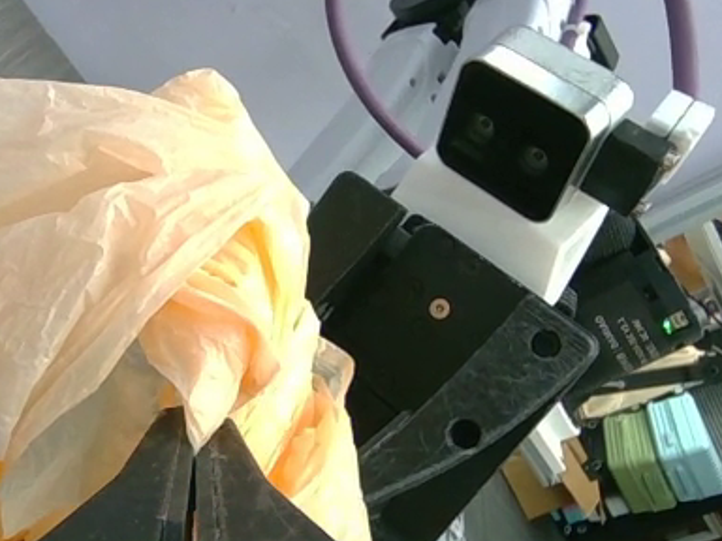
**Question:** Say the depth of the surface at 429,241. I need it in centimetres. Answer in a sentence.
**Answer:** Relative to the camera, the surface at 429,241 sits at a depth of 24 centimetres.

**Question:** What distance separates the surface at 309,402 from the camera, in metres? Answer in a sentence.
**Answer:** The estimated depth of the surface at 309,402 from the camera is 0.17 metres.

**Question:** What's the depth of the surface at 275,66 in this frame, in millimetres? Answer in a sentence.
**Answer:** From the lens, the surface at 275,66 is about 731 millimetres away.

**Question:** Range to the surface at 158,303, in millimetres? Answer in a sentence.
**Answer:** From where the picture was taken, the surface at 158,303 is about 135 millimetres away.

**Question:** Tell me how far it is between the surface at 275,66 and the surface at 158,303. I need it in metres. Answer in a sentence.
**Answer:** Between the surface at 275,66 and the surface at 158,303, the distance is 0.63 metres.

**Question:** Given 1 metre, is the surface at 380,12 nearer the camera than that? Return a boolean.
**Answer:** True

